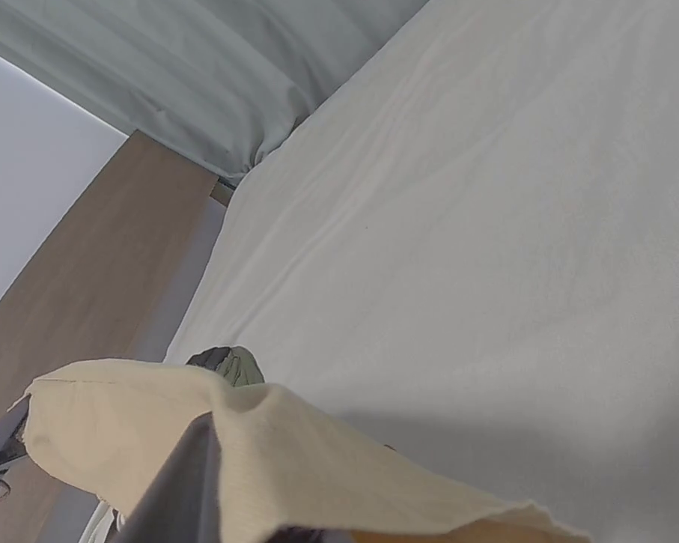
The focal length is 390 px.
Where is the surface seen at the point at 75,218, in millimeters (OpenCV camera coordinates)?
(-819, -151, 1023)

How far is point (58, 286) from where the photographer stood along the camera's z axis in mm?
921

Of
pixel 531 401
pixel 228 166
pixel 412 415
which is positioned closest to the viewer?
pixel 531 401

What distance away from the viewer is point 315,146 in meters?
1.007

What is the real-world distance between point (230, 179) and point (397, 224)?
109.3 cm

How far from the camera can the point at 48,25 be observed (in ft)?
3.049

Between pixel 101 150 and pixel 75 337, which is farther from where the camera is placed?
pixel 101 150

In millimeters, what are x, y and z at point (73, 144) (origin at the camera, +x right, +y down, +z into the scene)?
(-974, -459, 1163)

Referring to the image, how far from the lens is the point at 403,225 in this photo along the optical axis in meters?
0.526

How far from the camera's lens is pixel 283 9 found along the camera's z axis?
0.958 meters

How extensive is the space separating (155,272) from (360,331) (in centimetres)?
90.8

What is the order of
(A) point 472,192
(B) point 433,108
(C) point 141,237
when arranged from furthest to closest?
(C) point 141,237 > (B) point 433,108 > (A) point 472,192

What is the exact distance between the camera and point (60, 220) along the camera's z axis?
40.83 inches

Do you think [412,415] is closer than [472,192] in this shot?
Yes

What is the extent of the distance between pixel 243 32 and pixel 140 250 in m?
0.767

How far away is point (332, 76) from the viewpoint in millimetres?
1122

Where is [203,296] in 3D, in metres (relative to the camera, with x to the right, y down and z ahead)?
(-0.376, 0.076, 1.048)

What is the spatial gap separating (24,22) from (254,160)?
1.045 metres

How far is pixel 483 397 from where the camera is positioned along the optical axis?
0.316 metres

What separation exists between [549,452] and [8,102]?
1723 mm

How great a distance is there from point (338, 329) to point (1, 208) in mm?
1150

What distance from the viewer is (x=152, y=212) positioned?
122.0 centimetres
